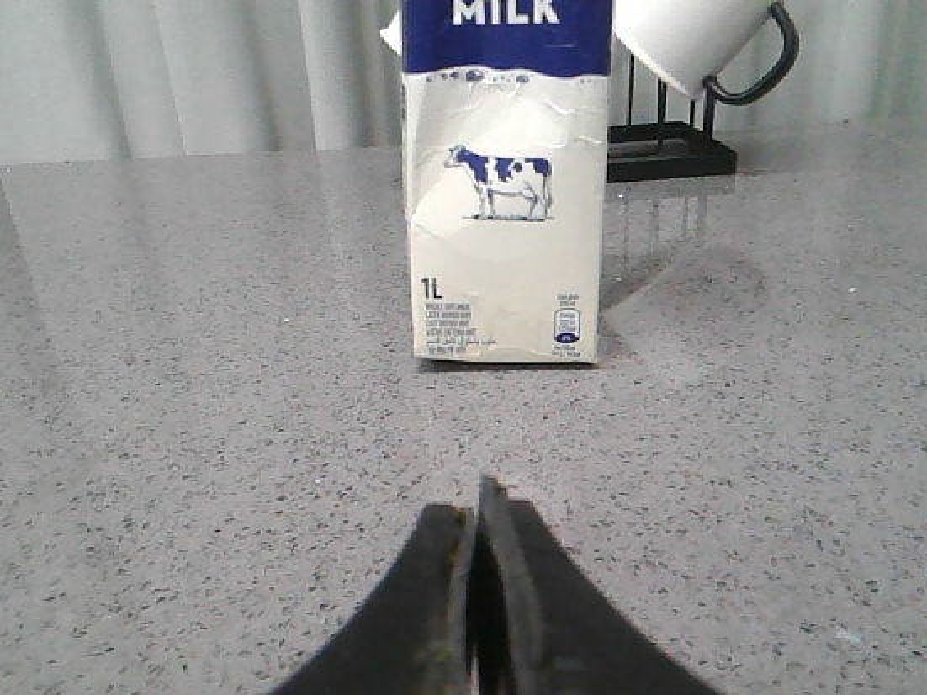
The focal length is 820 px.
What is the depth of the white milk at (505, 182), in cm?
30.0
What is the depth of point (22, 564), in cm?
24.0
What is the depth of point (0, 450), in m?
0.30
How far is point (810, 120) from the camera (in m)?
0.76
